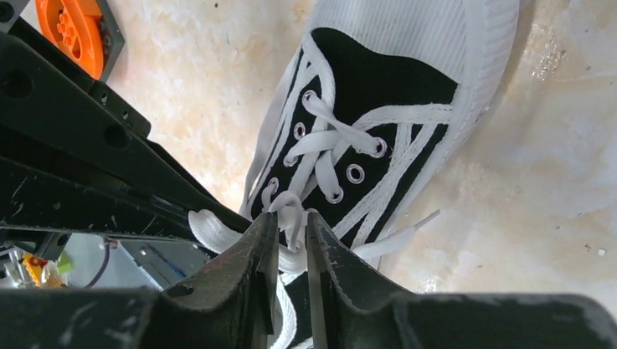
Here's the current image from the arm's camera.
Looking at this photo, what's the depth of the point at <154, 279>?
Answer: 18.9 inches
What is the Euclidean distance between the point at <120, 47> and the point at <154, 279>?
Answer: 11.7 inches
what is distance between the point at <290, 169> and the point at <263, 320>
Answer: 3.1 inches
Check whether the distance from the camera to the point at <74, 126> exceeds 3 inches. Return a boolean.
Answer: true
